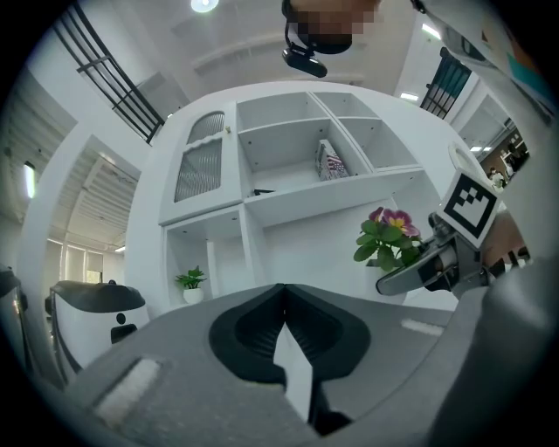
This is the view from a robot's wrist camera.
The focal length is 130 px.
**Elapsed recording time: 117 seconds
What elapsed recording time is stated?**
117 seconds.

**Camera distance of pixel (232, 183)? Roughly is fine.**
346mm

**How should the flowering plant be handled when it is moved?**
Gently, by its pot, keeping it upright.

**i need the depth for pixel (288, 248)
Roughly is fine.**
561mm

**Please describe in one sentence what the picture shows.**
A wide-angle view from a gripper shows a white shelving unit with open compartments, a small potted green plant on the left, and another gripper on the right beside a plant with purple and yellow flowers.

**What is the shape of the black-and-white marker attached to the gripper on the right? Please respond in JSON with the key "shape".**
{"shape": "square"}

